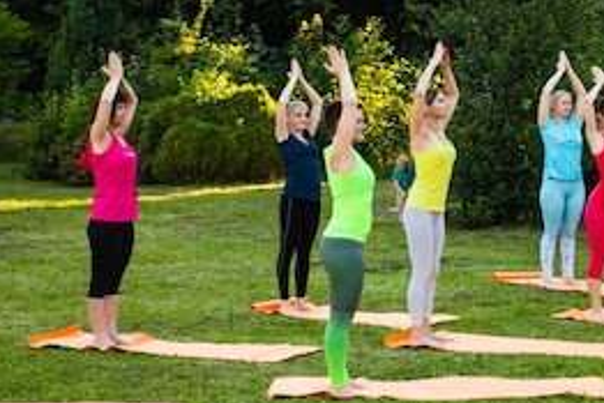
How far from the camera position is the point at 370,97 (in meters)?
24.4

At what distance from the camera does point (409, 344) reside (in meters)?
9.39

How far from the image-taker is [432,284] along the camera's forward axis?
30.9 ft

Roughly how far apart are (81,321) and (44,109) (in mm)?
16234

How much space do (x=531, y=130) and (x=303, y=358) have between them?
29.1 ft

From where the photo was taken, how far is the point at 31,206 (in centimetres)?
2018

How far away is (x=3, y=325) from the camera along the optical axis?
1042cm

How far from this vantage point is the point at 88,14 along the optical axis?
2811cm

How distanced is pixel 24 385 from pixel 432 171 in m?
3.01

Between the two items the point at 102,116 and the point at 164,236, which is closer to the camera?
the point at 102,116

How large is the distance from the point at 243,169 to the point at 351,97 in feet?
53.7

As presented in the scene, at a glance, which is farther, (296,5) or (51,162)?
(296,5)

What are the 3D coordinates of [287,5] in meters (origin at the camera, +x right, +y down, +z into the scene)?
(-0.37, -4.90, 34.08)

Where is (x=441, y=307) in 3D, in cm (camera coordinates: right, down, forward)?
(115, 88, 1122)

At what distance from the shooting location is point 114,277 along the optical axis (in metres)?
9.57

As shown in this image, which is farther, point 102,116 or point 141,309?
point 141,309

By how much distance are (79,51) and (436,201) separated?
65.2 ft

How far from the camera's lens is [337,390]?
25.4ft

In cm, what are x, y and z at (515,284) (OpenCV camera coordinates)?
(199, 78, 1264)

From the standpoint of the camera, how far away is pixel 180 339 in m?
9.88

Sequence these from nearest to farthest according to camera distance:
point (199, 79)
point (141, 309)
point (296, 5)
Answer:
point (141, 309) < point (199, 79) < point (296, 5)

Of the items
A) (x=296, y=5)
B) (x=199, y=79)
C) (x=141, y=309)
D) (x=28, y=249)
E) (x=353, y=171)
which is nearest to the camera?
(x=353, y=171)

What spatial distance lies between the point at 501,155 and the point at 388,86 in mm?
7705
